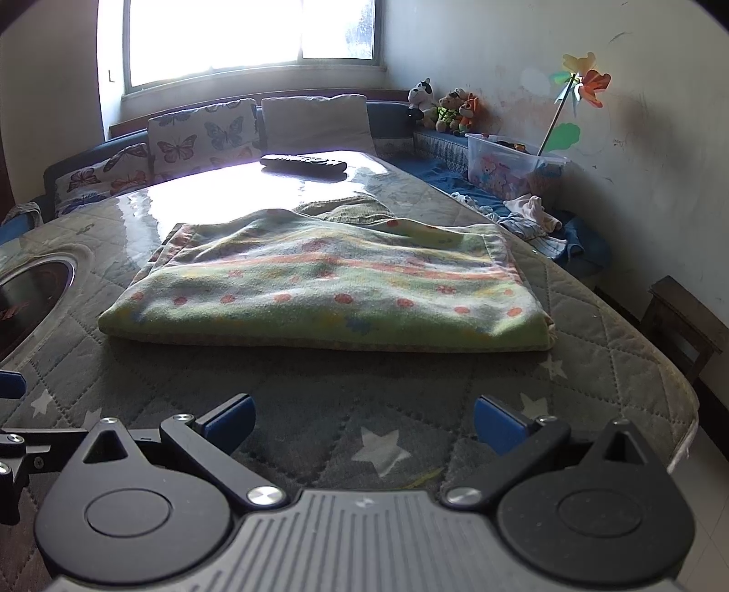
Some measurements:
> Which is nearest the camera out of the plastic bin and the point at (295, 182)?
point at (295, 182)
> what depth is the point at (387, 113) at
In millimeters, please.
1815
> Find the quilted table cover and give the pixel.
(319, 410)
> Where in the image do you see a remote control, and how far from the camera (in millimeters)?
(303, 163), 509 mm
